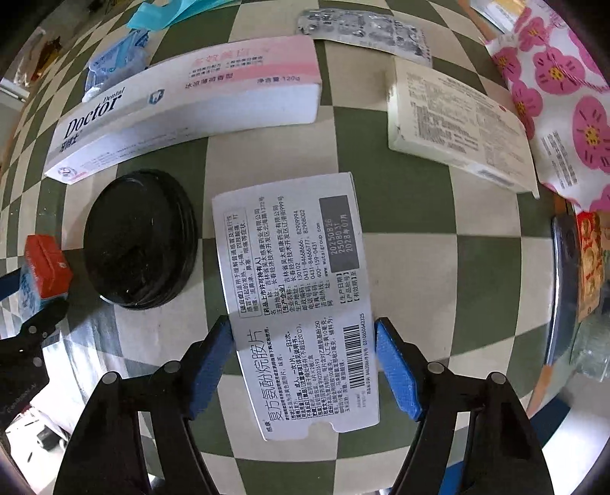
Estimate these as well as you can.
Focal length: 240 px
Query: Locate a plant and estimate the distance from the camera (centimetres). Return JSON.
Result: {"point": null, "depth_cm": null}
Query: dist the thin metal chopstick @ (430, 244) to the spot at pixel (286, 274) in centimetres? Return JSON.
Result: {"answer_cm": null}
Query: In terms of depth, which comes first from the camera: the spot at pixel (219, 72) or the checked tablecloth @ (484, 267)? Return JSON.
Result: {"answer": "spot at pixel (219, 72)"}
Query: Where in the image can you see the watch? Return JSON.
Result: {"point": null}
